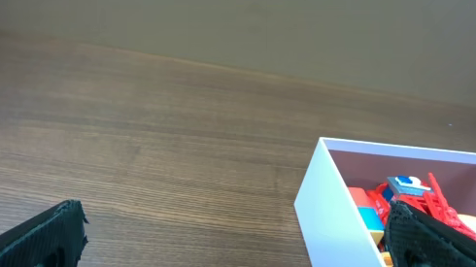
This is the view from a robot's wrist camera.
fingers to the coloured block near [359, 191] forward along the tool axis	160mm
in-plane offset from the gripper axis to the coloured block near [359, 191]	Right 117mm, down 132mm
